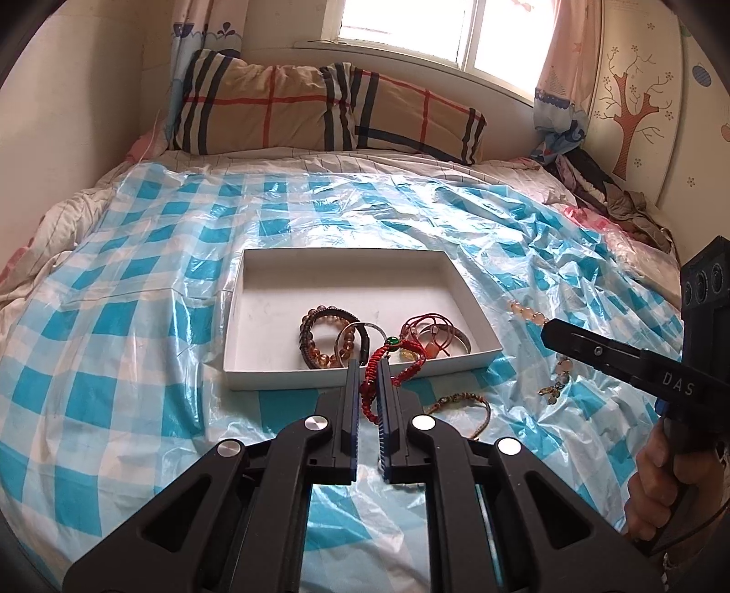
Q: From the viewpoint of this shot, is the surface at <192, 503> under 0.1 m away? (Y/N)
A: Y
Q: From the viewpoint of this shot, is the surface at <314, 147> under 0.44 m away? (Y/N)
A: N
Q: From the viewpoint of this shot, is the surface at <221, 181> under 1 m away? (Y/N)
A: Y
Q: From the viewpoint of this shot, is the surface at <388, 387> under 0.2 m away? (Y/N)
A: Y
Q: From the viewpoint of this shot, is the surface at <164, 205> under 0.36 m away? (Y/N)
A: N
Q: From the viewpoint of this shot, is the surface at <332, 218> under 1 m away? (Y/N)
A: Y
